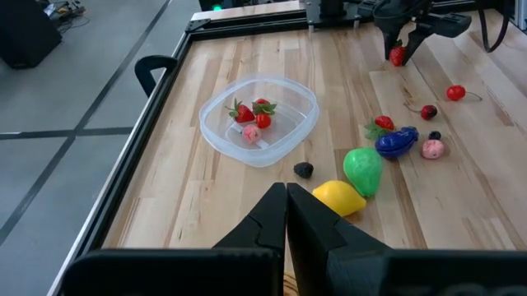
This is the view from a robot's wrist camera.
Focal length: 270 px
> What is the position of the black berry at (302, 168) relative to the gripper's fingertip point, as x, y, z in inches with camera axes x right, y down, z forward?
(1.7, 0.3, 10.7)
